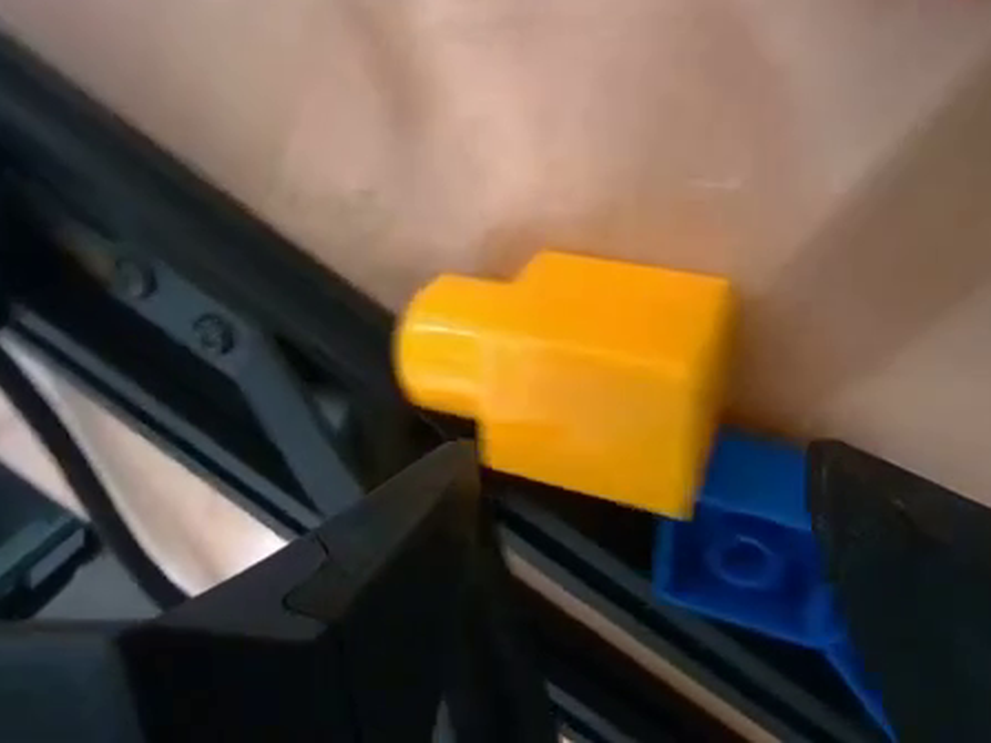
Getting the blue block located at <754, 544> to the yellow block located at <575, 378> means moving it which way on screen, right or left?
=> left
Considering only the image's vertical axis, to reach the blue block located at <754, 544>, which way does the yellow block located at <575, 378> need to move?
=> down
